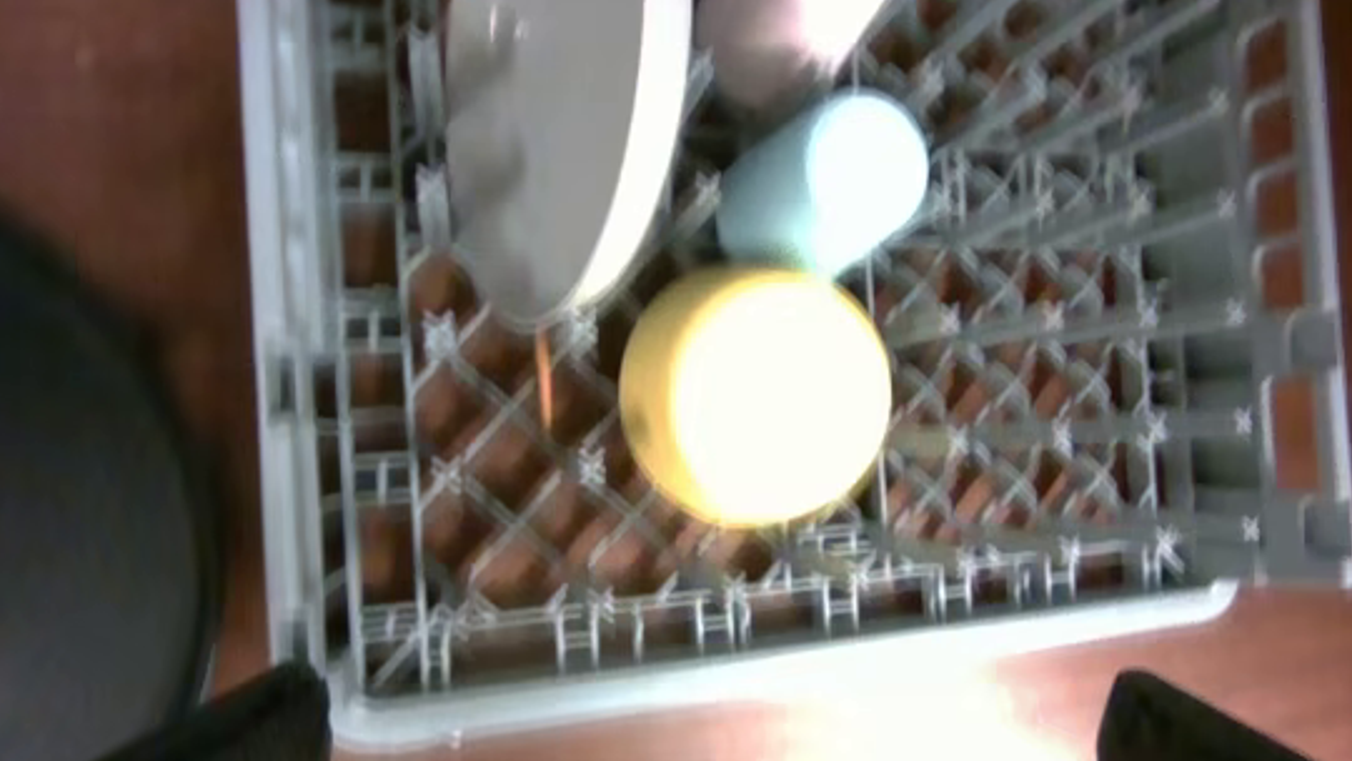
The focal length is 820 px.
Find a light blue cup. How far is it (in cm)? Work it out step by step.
Pixel: (822, 181)
Opposite edges: (779, 126), (868, 253)
Apparent span = sqrt((868 - 779)^2 + (253 - 126)^2) = 155 px
True span ≈ 6.7 cm
Depth = focal length * true span / apparent span = 820 * 6.7 / 155 = 35.4 cm
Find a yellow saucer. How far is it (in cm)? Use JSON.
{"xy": [754, 394], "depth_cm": 33.1}
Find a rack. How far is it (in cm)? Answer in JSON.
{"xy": [1167, 464], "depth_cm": 47.6}
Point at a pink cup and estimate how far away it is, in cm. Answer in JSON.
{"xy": [777, 13], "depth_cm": 34.5}
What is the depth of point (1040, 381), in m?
0.462
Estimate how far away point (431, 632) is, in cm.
37.1
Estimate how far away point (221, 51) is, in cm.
37.7
